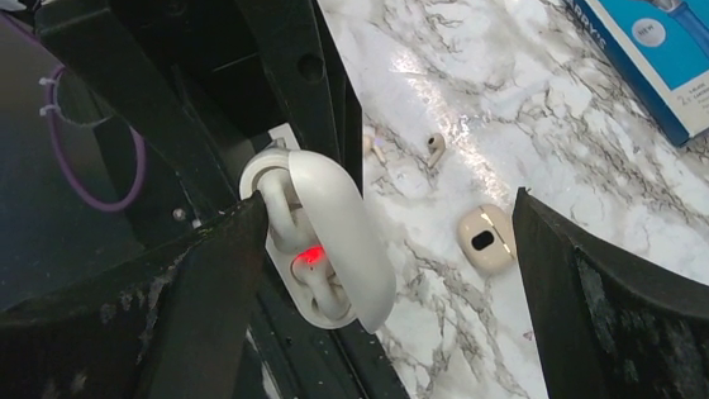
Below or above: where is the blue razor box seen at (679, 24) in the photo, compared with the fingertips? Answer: above
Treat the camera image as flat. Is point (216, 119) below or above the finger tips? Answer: above
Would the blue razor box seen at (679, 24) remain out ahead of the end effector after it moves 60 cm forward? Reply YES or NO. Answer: NO
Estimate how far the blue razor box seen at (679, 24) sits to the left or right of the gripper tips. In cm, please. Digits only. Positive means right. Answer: 24.3
